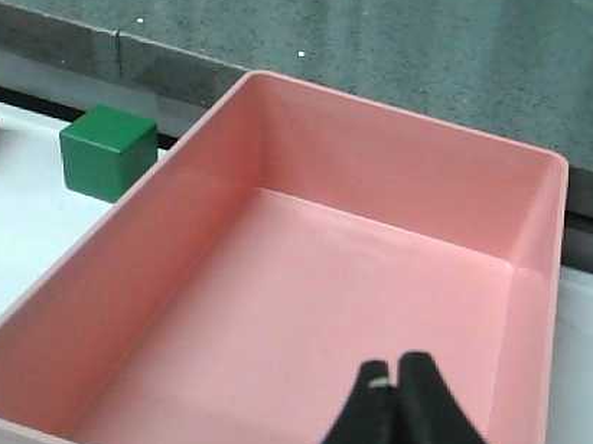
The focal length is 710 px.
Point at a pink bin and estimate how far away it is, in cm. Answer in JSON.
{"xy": [321, 229], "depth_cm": 54.1}
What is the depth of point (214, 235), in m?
0.508
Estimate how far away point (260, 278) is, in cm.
48.8
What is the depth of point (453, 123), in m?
0.513
